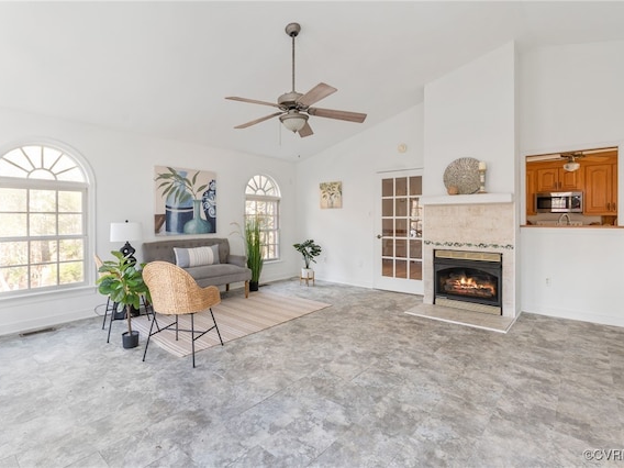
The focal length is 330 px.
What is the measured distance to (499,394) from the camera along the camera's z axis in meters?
2.44

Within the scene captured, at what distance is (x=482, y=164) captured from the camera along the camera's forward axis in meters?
4.32

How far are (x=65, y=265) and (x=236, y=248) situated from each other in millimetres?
2751

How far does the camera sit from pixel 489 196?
421 cm

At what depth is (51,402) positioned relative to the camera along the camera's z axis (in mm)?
2283

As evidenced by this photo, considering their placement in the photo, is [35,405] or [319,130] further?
[319,130]

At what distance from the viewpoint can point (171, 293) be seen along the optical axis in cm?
295

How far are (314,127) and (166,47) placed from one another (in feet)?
9.54

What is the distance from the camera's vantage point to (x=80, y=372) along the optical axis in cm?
274

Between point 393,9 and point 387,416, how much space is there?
3571 mm

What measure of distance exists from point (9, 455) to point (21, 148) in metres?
3.53

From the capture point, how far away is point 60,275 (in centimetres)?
414

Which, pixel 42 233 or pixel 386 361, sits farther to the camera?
pixel 42 233

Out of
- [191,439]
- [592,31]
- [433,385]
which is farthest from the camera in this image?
[592,31]

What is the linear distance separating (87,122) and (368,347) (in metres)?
4.50

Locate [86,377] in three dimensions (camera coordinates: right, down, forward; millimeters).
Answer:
(-1886, 1196, 2662)

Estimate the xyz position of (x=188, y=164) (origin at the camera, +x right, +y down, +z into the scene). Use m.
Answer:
(-2.09, -1.17, 5.44)

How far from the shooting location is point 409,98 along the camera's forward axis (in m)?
5.25

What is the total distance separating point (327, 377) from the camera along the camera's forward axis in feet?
8.85

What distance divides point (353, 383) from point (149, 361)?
1852 millimetres

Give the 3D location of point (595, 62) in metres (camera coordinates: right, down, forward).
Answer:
(3.45, -2.09, 4.13)

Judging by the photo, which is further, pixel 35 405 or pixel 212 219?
pixel 212 219

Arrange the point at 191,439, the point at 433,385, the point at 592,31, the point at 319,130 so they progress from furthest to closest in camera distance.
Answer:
the point at 319,130 > the point at 592,31 > the point at 433,385 > the point at 191,439
